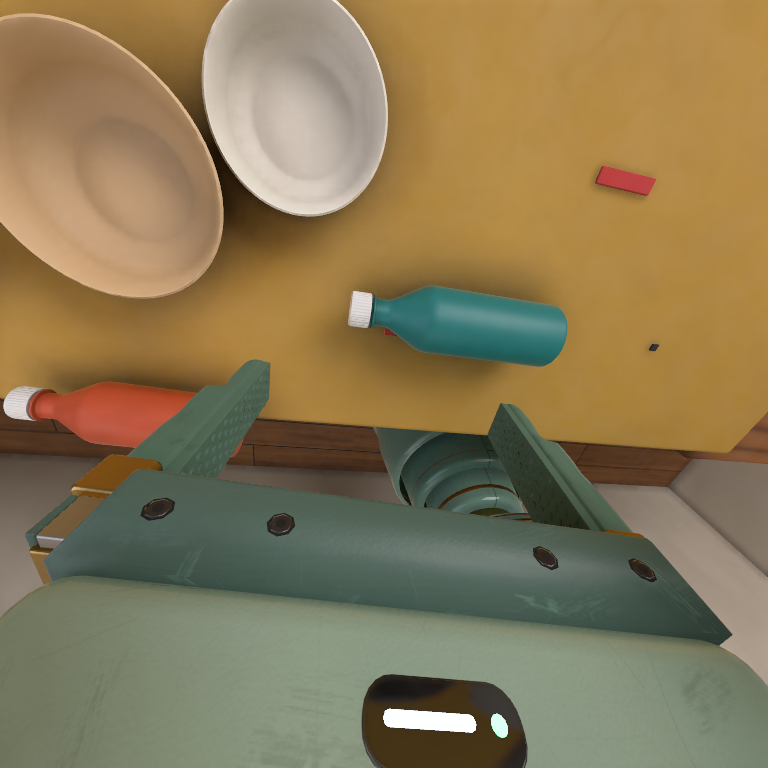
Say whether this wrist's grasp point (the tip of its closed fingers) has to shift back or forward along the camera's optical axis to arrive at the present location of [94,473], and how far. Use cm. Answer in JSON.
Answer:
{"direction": "back", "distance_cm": 8.5}

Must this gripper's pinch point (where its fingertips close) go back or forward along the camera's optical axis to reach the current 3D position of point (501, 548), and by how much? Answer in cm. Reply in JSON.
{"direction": "back", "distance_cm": 9.2}

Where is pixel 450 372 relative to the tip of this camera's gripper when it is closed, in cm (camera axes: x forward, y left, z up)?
(17.3, -6.9, 2.0)

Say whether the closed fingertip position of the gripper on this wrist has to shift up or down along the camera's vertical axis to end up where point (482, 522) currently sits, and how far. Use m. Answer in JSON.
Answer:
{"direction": "down", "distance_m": 0.021}

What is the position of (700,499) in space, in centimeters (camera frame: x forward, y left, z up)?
(155.0, -157.6, -57.5)

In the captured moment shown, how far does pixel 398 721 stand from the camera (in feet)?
0.11

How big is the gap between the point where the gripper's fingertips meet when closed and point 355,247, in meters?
0.16

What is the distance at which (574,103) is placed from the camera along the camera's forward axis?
222 millimetres

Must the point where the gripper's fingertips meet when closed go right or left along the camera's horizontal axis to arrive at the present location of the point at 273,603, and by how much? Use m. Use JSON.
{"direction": "left", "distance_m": 0.016}

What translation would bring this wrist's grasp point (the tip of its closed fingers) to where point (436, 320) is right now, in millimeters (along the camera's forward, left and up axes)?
(85, -39, 57)

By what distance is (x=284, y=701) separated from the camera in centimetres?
3.5

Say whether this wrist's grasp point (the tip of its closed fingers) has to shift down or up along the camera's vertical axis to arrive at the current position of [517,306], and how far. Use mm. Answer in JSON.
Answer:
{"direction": "up", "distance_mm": 71}

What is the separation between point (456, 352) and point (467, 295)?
46mm

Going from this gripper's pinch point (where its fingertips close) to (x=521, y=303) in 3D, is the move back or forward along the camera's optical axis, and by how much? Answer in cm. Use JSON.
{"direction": "forward", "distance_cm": 10.5}

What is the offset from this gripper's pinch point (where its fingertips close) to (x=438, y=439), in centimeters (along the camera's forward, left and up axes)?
(49.9, -11.3, -10.8)

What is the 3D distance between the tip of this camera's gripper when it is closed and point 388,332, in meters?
0.15

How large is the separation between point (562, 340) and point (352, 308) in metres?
0.17

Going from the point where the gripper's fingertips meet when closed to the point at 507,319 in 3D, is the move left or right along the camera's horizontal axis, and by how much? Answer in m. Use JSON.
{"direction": "right", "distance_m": 0.097}

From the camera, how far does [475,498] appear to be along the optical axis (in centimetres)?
56.3

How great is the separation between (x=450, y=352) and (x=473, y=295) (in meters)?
0.05
